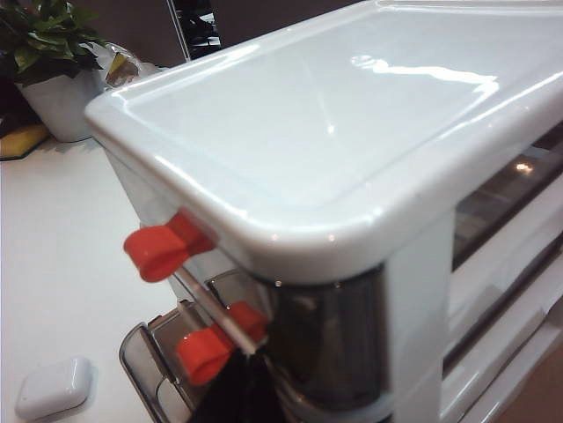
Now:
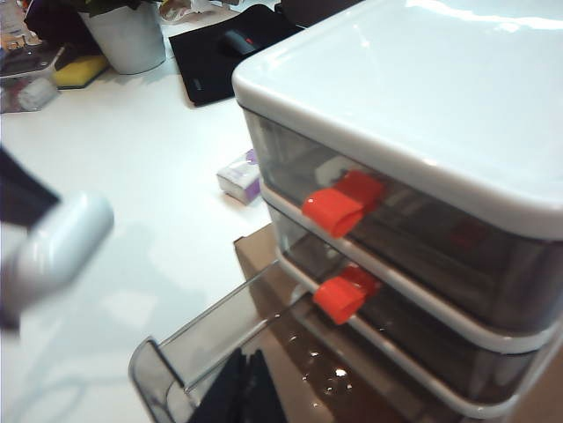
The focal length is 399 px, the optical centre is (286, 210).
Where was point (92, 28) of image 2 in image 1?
[29, 98]
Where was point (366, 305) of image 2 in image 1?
hidden
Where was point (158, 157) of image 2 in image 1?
[93, 226]
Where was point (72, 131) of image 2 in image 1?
[3, 205]
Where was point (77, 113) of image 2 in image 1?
[11, 185]
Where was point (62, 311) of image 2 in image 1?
out of view
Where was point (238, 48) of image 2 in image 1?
hidden
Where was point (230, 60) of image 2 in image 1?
hidden
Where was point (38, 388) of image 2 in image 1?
out of view
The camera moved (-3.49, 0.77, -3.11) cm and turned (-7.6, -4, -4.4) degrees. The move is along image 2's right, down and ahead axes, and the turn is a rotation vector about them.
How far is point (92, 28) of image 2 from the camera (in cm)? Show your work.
Same point in image 1: (29, 98)
Lens distortion: small
Corrected for the turn = (29, 98) rotated by (7.6, 4, 4.4) degrees = (67, 25)
Disparity in x = 67 - 92 = -25 px
Pixels from centre = 67 - 286 = -219 px
Depth = (focal length * move right - pixels from centre * move ahead) / disparity = (399 * (-3.49) - (-219) * (-3.11)) / (-25) = (-1392.51 - 681.09) / (-25) = -2073.6 / (-25) = 82.9 cm
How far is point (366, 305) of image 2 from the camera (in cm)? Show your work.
Same point in image 1: hidden, so can't triangulate
Estimated depth: about 17.7 cm
